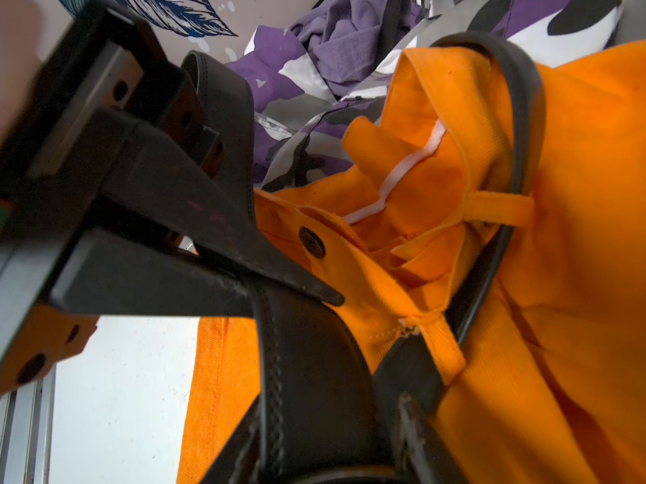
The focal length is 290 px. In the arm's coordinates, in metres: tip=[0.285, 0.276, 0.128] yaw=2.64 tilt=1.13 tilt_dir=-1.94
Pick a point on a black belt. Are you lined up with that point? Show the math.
Black belt: pixel (307, 367)
Going straight down, the gripper lands at: (335, 407)
Gap right in the picture ~ -0.001 m
Gap up in the picture ~ 0.005 m
Picture right, in the arm's axes = (cos(yaw), sin(yaw)) = (cos(2.64), sin(2.64)) = (-0.877, 0.481)
Picture up, in the arm's axes = (-sin(yaw), cos(yaw)) = (-0.481, -0.877)
Move = gap right * picture right + gap up * picture up = -0.001 * (-0.877, 0.481) + 0.005 * (-0.481, -0.877) = (-0.002, -0.005) m
Goal = tip + move = (0.285, 0.276) + (-0.002, -0.005) = (0.283, 0.271) m
Distance to move = sqrt((-0.002)**2 + (-0.005)**2) = 0.005 m
Lined up (within 0.02 m)? 0.005 < 0.02, so yes
